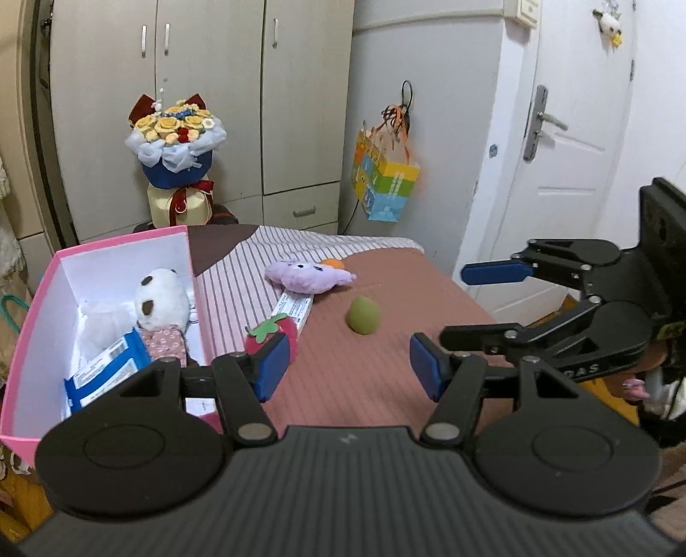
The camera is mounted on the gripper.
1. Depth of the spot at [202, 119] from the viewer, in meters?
approximately 0.701 m
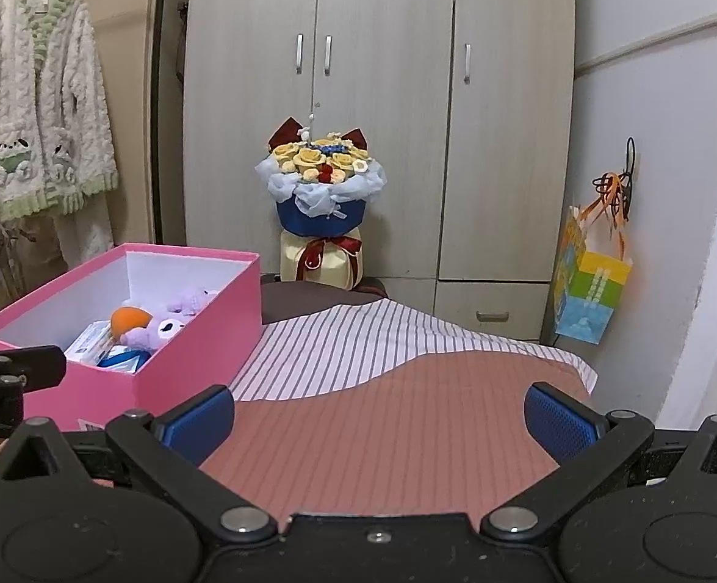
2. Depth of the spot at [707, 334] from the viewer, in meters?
approximately 0.597 m
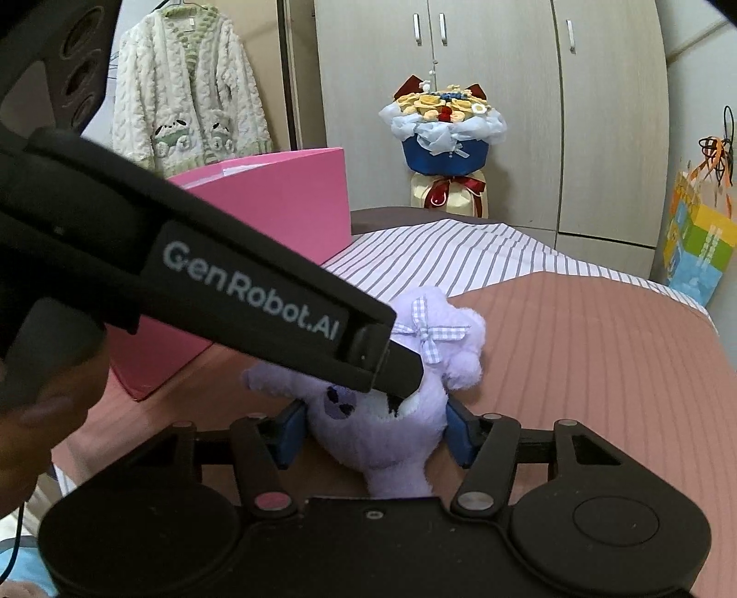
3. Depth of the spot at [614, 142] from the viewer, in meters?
approximately 0.677 m
